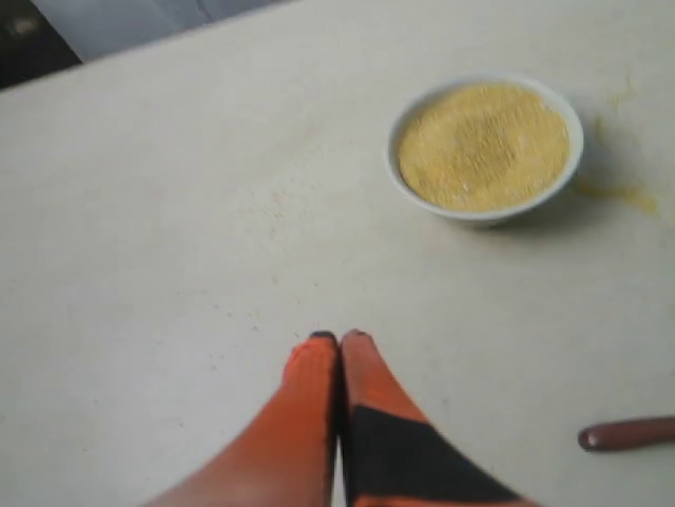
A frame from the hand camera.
Moving forward 0.38 m along where it's aimed, does the hand stay short of the yellow grain seen at (488, 147)?
no
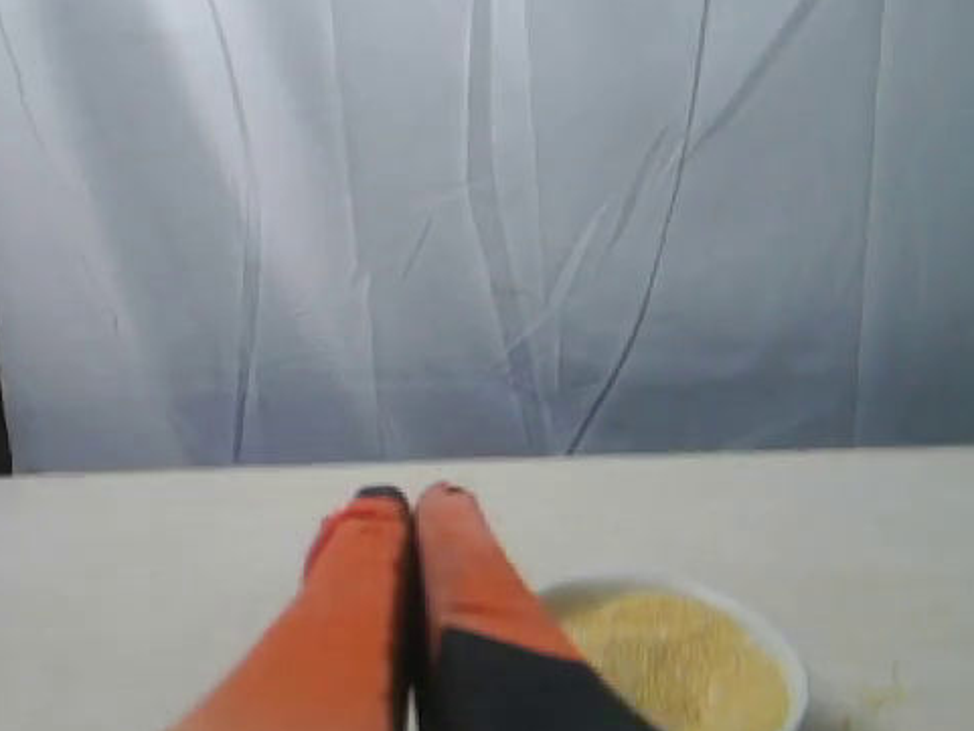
Moving forward 0.2 m along where it's aimed, does the hand stay short of the yellow grain?
yes
